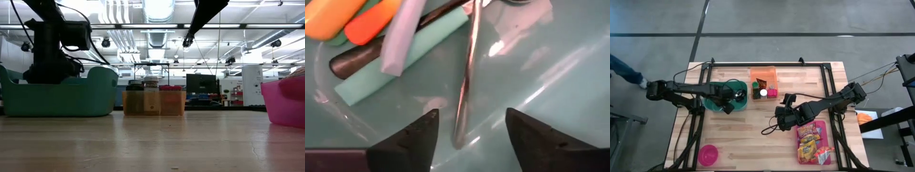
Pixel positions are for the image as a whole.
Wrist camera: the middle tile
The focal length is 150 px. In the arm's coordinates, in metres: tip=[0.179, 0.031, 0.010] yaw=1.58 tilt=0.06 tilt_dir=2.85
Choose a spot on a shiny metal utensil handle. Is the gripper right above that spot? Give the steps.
Shiny metal utensil handle: at (467, 81)
Spot straight below the gripper: (469, 100)
Error right in the picture: about -0.003 m
Error up in the picture: about 0.017 m
Picture right, in the arm's axes = (cos(yaw), sin(yaw)) = (cos(1.58), sin(1.58)) = (-0.009, 1.000)
Picture up, in the arm's axes = (-sin(yaw), cos(yaw)) = (-1.000, -0.009)
Move = error right * picture right + error up * picture up = -0.003 * (-0.009, 1.000) + 0.017 * (-1.000, -0.009) = (-0.017, -0.003) m
Goal = tip + move = (0.179, 0.031) + (-0.017, -0.003) = (0.162, 0.028) m
Distance to move = sqrt((-0.017)^2 + (-0.003)^2) = 0.017 m
Lined up (within 0.02 m)? 0.017 < 0.02, so yes
